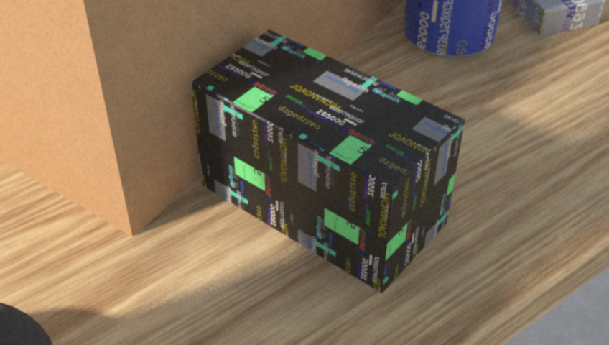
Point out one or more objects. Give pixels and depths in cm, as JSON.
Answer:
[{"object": "box", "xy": [327, 154], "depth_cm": 38.7}]

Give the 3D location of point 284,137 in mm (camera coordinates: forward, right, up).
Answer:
(401, -10, 17)

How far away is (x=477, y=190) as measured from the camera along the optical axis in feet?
1.565

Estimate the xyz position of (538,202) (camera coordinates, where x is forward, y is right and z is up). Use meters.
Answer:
(0.470, 0.134, -0.017)

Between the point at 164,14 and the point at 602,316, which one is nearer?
the point at 164,14

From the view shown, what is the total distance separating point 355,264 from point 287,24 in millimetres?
160

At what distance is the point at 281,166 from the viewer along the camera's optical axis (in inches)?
16.38

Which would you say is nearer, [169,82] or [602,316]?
[169,82]

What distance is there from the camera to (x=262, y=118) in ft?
1.328

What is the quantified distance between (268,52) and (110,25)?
4.04 inches

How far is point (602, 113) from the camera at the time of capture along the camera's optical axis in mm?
528

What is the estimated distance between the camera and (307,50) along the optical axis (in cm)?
44.7

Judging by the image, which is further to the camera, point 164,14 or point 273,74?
point 273,74

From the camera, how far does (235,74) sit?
43.1 centimetres

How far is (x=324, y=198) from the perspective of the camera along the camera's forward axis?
1.336 feet

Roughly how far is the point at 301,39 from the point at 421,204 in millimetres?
160

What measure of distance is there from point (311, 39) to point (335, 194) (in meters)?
0.162

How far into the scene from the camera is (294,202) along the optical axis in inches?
16.77
